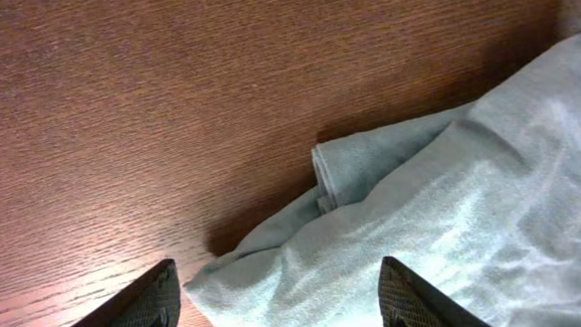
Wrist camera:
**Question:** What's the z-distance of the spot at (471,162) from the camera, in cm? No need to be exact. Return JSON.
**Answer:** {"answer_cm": 13}

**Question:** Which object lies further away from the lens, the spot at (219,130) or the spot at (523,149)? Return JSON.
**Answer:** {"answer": "spot at (219,130)"}

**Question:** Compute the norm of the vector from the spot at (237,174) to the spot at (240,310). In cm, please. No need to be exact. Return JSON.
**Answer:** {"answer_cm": 6}

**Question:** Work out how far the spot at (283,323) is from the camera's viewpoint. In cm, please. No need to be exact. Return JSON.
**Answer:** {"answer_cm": 15}

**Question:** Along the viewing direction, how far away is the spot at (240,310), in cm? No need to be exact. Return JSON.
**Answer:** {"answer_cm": 15}

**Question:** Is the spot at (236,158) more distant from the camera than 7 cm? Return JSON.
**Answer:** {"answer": true}

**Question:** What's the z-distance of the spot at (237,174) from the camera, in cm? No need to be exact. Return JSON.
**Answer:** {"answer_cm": 16}

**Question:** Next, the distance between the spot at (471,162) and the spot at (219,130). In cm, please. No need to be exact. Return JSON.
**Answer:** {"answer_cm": 11}

